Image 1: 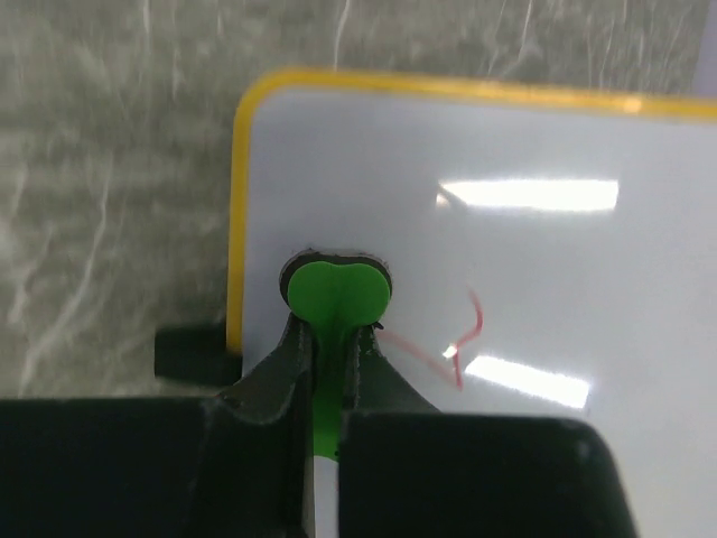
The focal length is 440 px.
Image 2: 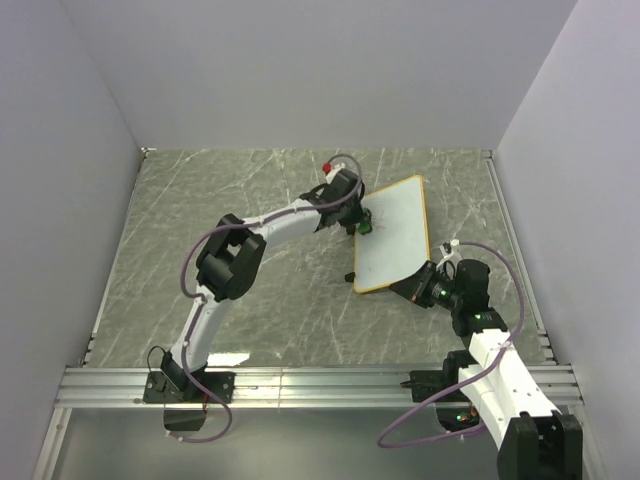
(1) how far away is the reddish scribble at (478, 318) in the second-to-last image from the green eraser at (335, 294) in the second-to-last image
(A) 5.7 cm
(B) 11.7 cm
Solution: (A)
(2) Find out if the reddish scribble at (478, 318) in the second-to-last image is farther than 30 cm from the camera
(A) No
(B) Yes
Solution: (A)
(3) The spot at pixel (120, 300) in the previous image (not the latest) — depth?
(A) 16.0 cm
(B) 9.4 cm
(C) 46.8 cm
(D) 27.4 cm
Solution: (A)
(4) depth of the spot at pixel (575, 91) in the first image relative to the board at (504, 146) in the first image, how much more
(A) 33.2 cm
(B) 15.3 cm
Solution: (B)
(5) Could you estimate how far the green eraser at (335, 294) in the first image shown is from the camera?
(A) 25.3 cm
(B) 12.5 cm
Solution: (B)
